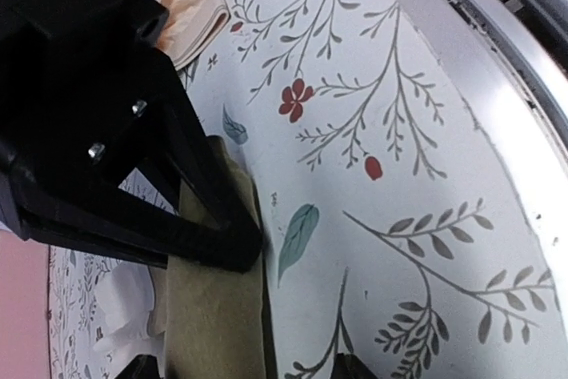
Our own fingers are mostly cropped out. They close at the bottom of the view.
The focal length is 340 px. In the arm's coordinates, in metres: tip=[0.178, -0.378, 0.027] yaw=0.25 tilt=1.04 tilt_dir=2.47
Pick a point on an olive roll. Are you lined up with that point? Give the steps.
Olive roll: pixel (218, 345)
Going straight down, the gripper lands at: (295, 362)
Gap right in the image ≈ -0.010 m
Gap up in the image ≈ 0.008 m
Image right, in the arm's axes = (cos(yaw), sin(yaw)) = (cos(0.25), sin(0.25)) = (0.969, 0.247)
Image up, in the arm's axes = (-sin(yaw), cos(yaw)) = (-0.247, 0.969)
Move = gap right × image right + gap up × image up = -0.010 × (0.969, 0.247) + 0.008 × (-0.247, 0.969) = (-0.012, 0.005) m
New position = tip + move = (0.178, -0.378) + (-0.012, 0.005) = (0.166, -0.373) m
Length of the move = √((-0.012)² + 0.005²) = 0.013 m
Lined up (within 0.02 m)? 0.013 < 0.02, so yes
